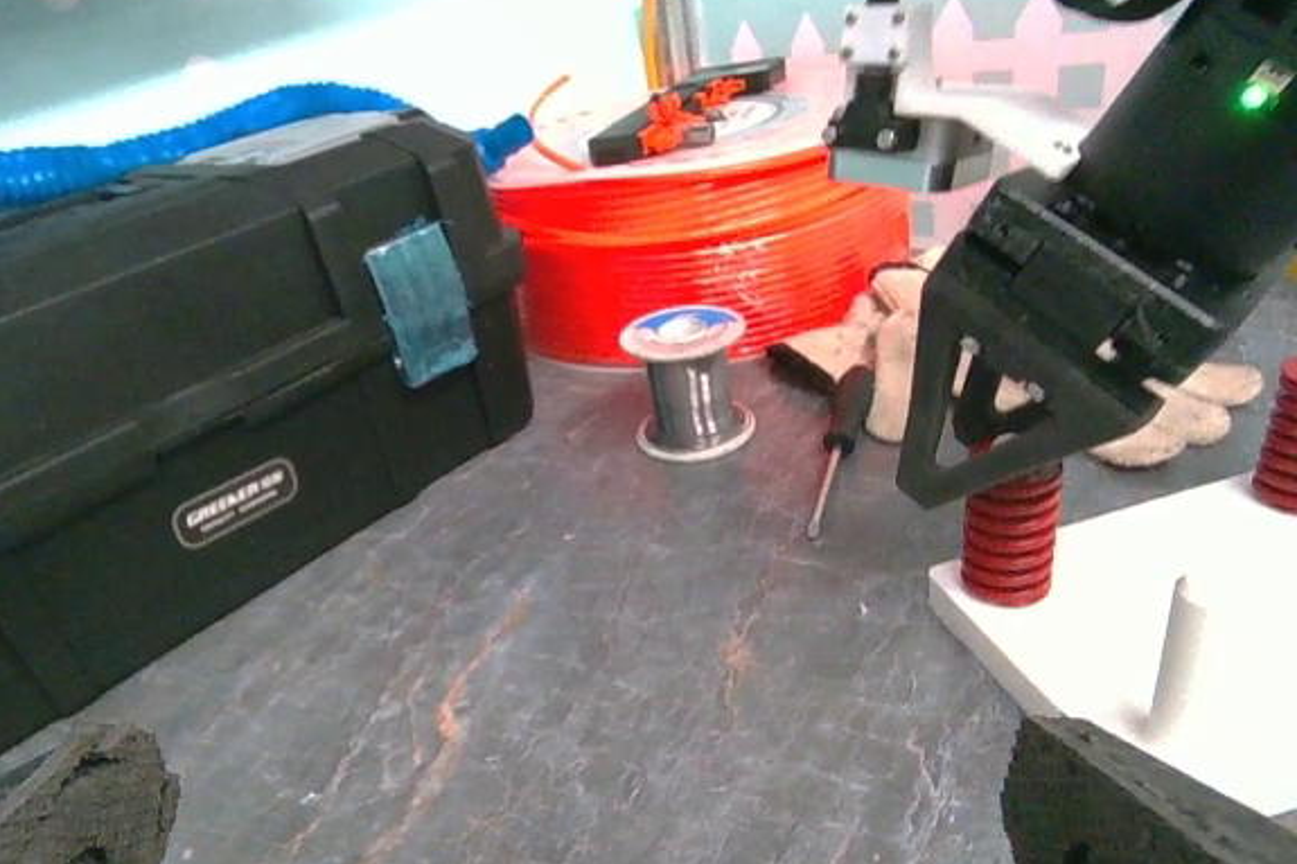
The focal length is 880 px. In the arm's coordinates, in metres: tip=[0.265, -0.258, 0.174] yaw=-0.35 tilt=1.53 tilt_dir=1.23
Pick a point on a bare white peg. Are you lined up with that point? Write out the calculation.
Bare white peg: at (1178, 648)
Going straight down, the gripper lands: below the picture
Error right in the picture ≈ 0.136 m
Error up in the picture ≈ 0.123 m
Picture right, in the arm's axes = (cos(yaw), sin(yaw)) = (cos(-0.35), sin(-0.35)) = (0.939, -0.343)
Picture up, in the arm's axes = (-sin(yaw), cos(yaw)) = (0.343, 0.939)
Move = error right · picture right + error up · picture up = 0.136 · (0.939, -0.343) + 0.123 · (0.343, 0.939) = (0.170, 0.069) m
New position = tip + move = (0.265, -0.258) + (0.170, 0.069) = (0.435, -0.189) m
Distance to move = √(0.170² + 0.069²) = 0.183 m
Lined up (within 0.02 m)? 0.183 ≥ 0.02, so no
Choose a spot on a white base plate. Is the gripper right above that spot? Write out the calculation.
White base plate: at (1117, 623)
Going straight down, the gripper lands: below the picture
Error right in the picture ≈ 0.148 m
Error up in the picture ≈ 0.177 m
Picture right, in the arm's axes = (cos(yaw), sin(yaw)) = (cos(-0.35), sin(-0.35)) = (0.939, -0.343)
Picture up, in the arm's axes = (-sin(yaw), cos(yaw)) = (0.343, 0.939)
Move = error right · picture right + error up · picture up = 0.148 · (0.939, -0.343) + 0.177 · (0.343, 0.939) = (0.200, 0.115) m
New position = tip + move = (0.265, -0.258) + (0.200, 0.115) = (0.465, -0.143) m
Distance to move = √(0.200² + 0.115²) = 0.231 m
Lined up (within 0.02 m)? 0.231 ≥ 0.02, so no
